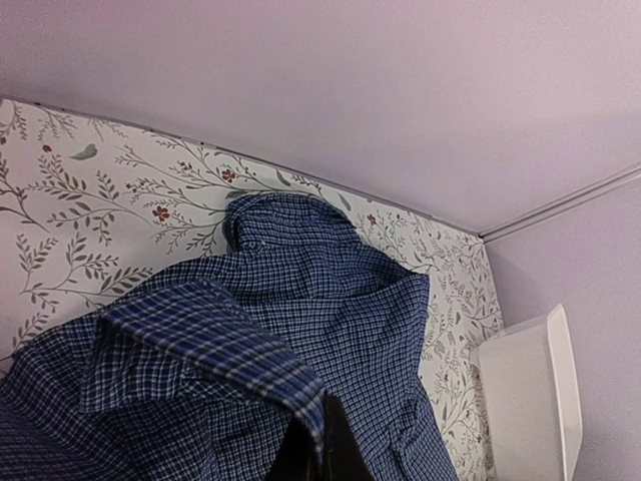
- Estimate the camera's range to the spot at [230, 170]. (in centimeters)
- 36.0 cm.
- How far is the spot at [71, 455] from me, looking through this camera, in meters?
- 0.122 m.
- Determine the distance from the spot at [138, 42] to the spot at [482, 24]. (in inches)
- 11.7 in.
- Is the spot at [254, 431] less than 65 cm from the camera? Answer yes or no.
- Yes.
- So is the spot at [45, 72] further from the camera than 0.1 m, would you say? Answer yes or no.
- Yes.
